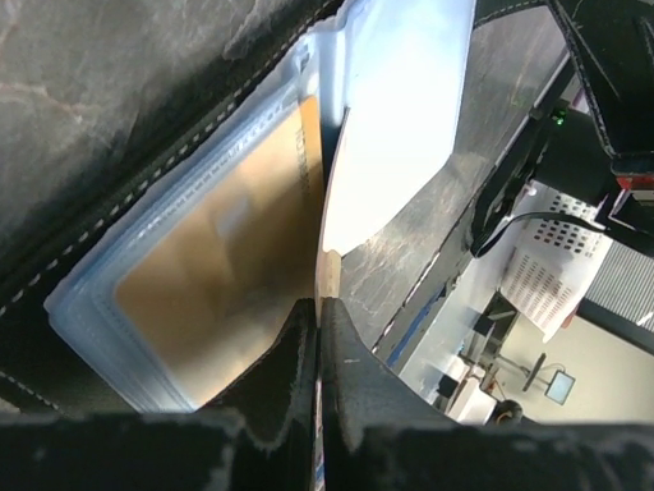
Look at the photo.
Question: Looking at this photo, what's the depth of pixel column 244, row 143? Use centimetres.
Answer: 9.6 centimetres.

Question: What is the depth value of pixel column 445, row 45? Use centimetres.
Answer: 16.2 centimetres.

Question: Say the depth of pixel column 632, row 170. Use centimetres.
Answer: 20.2 centimetres.

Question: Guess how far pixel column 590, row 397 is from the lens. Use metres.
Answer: 4.630 metres.

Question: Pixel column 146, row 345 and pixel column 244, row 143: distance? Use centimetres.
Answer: 4.1 centimetres.

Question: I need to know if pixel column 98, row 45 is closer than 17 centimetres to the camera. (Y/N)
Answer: Y.

